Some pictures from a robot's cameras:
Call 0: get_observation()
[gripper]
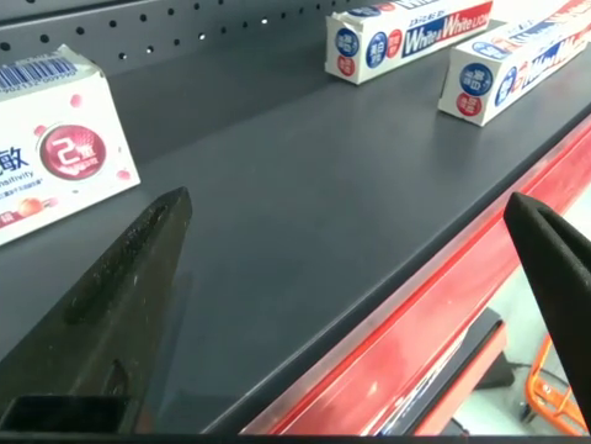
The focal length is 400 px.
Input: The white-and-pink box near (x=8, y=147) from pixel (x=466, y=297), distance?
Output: 9.3 inches
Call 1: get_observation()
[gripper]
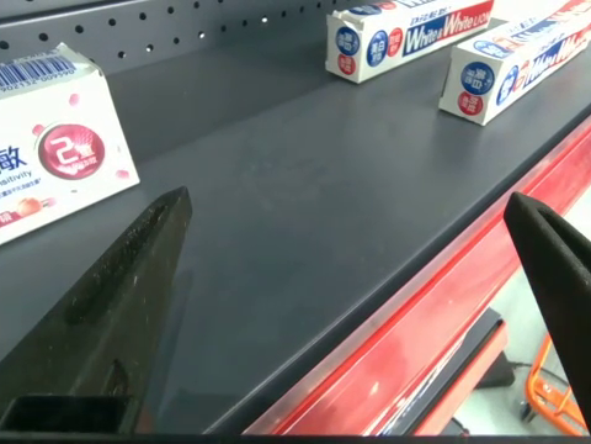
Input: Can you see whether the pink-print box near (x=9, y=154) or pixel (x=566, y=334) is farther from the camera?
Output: the pink-print box near (x=9, y=154)
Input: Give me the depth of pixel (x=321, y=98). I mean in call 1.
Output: 12.3 inches
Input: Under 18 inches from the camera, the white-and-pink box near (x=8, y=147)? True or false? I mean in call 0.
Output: true
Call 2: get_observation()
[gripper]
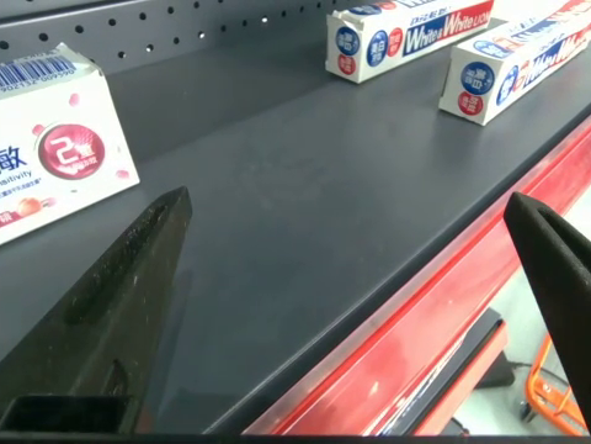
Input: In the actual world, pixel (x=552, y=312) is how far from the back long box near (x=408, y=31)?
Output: 11.7 inches
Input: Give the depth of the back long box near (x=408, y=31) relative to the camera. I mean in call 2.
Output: 13.1 inches
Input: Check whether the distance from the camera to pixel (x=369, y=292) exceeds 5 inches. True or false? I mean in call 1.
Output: true
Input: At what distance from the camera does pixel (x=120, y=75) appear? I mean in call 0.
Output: 14.1 inches
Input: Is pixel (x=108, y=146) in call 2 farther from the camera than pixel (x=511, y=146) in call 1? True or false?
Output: false
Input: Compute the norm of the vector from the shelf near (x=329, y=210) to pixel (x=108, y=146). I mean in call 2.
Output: 4.7 inches
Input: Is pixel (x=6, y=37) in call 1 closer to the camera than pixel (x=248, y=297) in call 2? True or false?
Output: false
